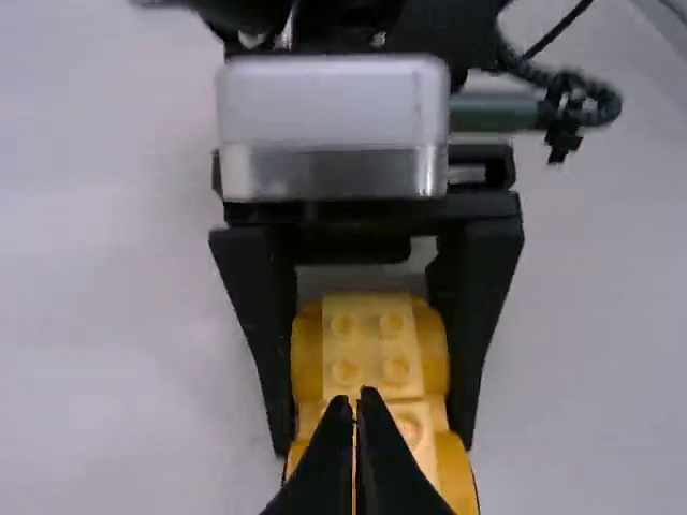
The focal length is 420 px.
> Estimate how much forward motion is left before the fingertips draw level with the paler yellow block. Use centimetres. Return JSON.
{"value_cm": 4.5}
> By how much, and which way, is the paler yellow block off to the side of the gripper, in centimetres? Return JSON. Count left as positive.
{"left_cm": -0.9}
